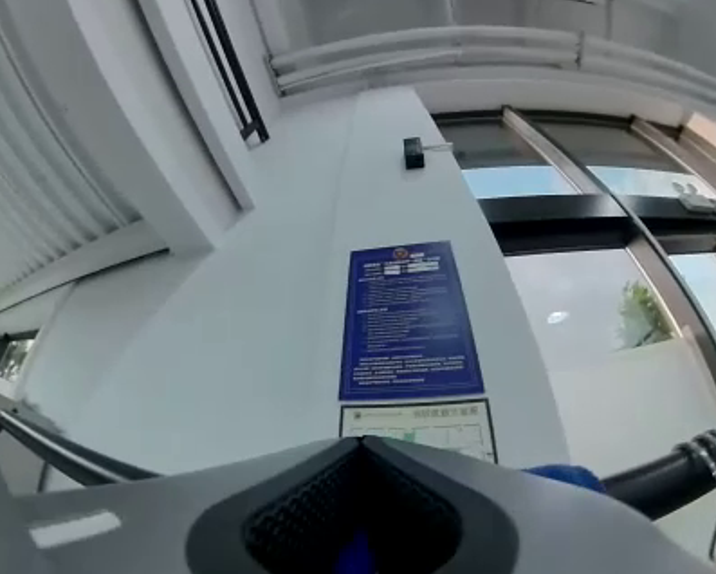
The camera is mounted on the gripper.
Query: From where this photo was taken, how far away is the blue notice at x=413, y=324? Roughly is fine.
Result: approx. 2 ft
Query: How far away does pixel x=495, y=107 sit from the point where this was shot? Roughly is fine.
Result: approx. 8 ft
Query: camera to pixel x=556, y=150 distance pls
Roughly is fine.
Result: approx. 5 ft
